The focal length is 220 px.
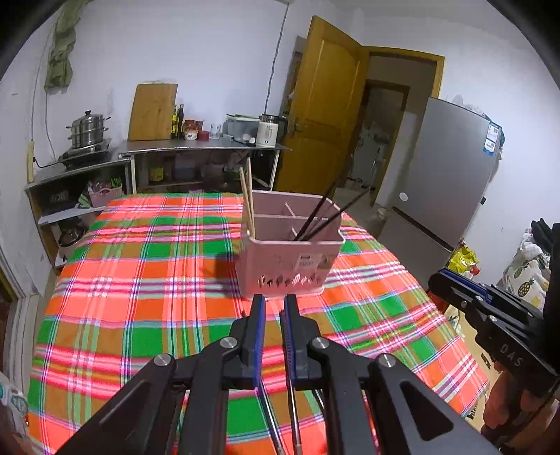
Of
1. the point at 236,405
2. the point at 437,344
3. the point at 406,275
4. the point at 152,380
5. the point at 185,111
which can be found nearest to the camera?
the point at 152,380

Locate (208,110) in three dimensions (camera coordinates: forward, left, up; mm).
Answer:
(1477, 563, 940)

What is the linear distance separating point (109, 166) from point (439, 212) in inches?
74.98

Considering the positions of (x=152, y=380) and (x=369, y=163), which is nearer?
(x=152, y=380)

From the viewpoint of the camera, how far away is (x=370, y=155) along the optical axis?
3.718 meters

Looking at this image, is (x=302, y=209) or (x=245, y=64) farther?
(x=245, y=64)

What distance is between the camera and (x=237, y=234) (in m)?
0.443

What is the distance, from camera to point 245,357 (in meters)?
0.071

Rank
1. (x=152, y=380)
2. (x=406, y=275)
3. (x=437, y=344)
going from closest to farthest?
(x=152, y=380)
(x=437, y=344)
(x=406, y=275)

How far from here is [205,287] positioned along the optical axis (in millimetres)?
318

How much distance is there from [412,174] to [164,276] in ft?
4.325

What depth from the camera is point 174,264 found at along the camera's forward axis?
341mm

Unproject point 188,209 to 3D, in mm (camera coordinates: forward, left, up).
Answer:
(538, 243, 52)

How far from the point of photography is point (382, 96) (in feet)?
9.380

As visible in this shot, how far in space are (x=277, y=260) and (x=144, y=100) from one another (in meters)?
1.598

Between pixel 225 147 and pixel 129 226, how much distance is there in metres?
1.014

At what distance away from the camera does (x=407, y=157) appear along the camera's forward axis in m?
2.547

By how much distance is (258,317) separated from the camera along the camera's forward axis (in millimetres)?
95

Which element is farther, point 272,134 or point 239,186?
point 239,186

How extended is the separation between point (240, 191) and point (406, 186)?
1.146 m

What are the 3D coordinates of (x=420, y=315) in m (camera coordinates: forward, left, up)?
(0.346, -0.289, -0.173)

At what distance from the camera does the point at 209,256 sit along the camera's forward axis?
1.247ft

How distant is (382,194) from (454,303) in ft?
10.750
